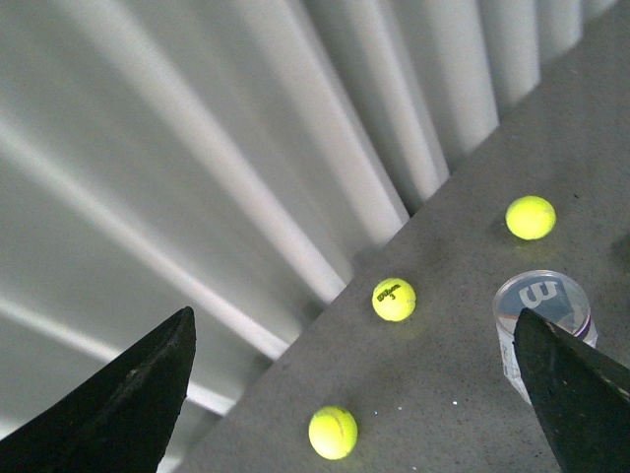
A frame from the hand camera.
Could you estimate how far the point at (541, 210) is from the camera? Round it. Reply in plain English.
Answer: The point at (541, 210) has a depth from the camera of 57cm.
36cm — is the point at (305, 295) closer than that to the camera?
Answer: no
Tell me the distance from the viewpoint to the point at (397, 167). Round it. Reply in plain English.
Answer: The distance from the camera to the point at (397, 167) is 72cm.
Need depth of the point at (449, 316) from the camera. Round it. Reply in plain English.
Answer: From the lens, the point at (449, 316) is about 61cm away.
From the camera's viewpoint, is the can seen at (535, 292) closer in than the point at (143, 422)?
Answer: no
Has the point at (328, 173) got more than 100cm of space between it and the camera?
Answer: no
